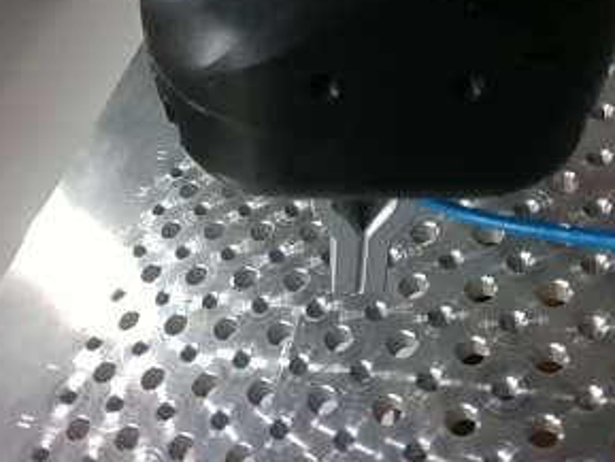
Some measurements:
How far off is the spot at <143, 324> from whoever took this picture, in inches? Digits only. 9.0
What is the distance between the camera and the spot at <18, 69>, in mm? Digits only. 1924
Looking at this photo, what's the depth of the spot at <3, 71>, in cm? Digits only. 194.8
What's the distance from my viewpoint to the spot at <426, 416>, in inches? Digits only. 6.9
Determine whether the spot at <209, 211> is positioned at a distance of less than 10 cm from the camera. no
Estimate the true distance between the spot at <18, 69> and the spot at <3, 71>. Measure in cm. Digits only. 6.0
